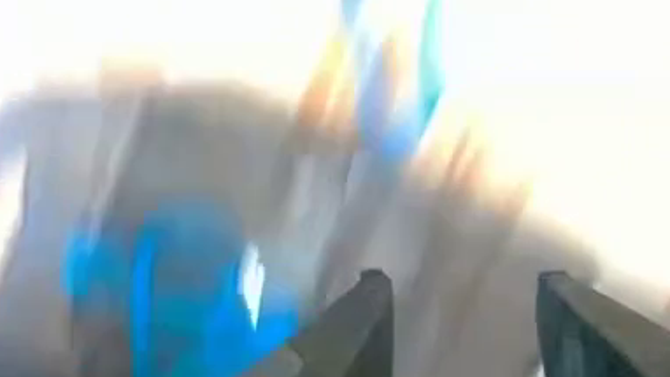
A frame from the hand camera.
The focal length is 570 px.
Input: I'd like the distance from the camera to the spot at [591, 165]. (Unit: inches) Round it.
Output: 8in
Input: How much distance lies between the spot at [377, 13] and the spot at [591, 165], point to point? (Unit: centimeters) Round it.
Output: 10cm
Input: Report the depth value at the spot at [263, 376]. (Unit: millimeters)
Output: 67mm
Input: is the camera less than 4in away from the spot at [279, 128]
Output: no
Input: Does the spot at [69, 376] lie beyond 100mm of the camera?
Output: yes
